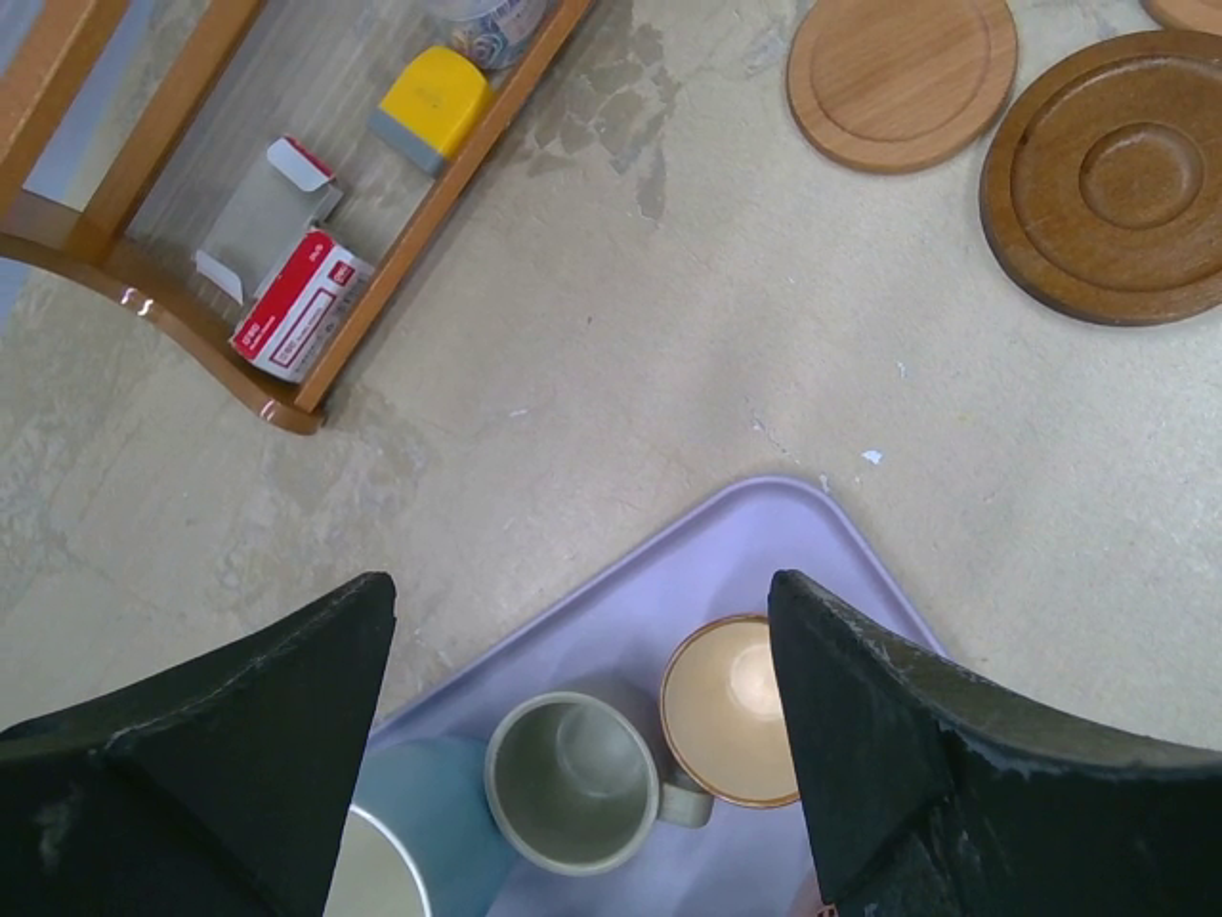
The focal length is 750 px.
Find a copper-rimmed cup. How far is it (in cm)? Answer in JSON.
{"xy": [722, 721], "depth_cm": 26.8}
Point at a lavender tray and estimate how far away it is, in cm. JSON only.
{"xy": [701, 572], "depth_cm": 31.4}
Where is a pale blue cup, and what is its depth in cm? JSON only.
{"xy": [426, 851], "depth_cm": 23.8}
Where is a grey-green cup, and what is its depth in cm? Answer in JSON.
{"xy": [583, 774], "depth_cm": 31.6}
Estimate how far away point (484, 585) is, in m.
0.345
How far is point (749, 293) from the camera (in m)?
0.320
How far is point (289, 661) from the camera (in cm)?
10.0
